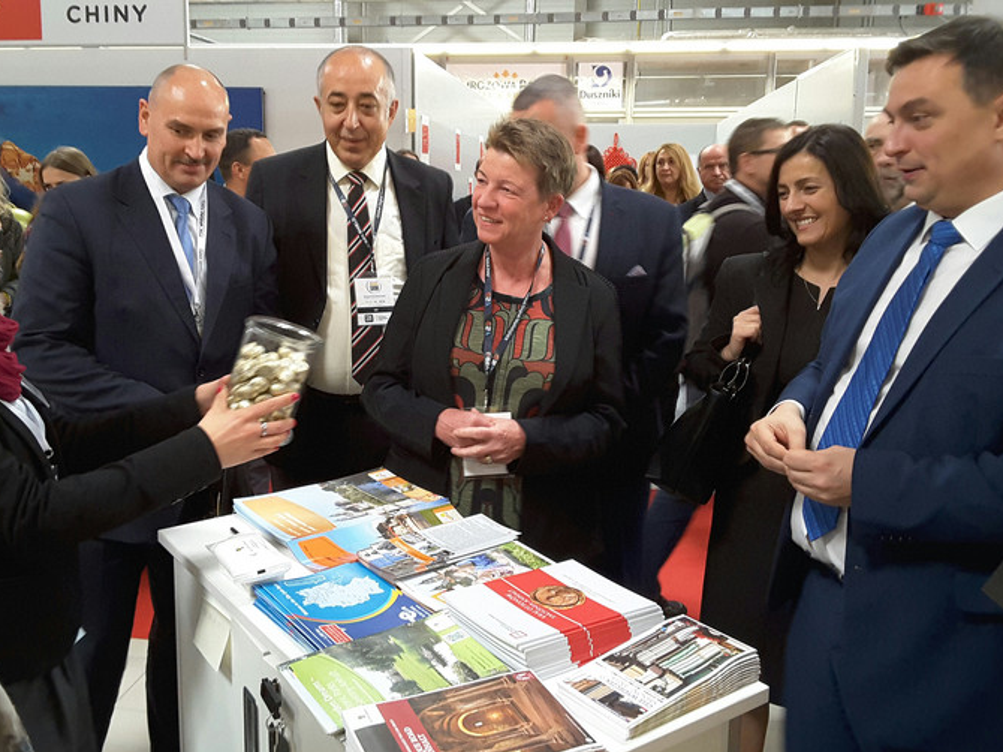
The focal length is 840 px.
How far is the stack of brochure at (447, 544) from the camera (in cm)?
178.9
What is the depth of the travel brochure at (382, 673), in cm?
133.3
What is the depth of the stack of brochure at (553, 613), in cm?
146.7
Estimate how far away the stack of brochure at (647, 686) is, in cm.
132.7
